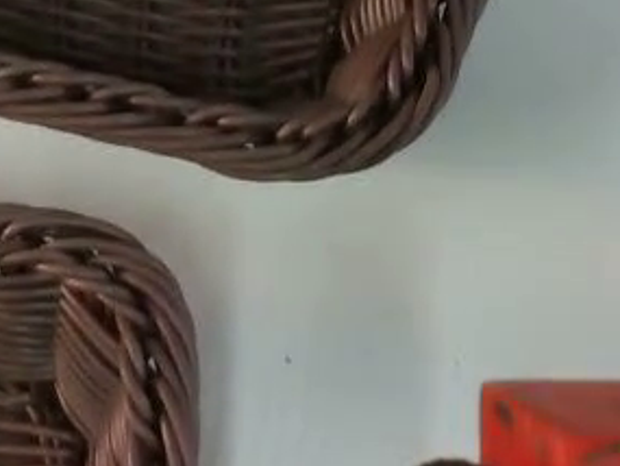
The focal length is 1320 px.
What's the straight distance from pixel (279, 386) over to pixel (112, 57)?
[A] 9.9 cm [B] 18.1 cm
[A] 9.9 cm
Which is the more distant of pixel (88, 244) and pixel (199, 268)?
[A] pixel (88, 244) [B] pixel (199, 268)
[B] pixel (199, 268)
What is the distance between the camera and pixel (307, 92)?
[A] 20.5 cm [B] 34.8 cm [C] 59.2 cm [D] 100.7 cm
[B] 34.8 cm
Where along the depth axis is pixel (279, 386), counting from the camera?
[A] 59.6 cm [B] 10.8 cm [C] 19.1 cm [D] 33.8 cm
[D] 33.8 cm
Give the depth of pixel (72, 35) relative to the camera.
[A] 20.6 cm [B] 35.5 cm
[B] 35.5 cm
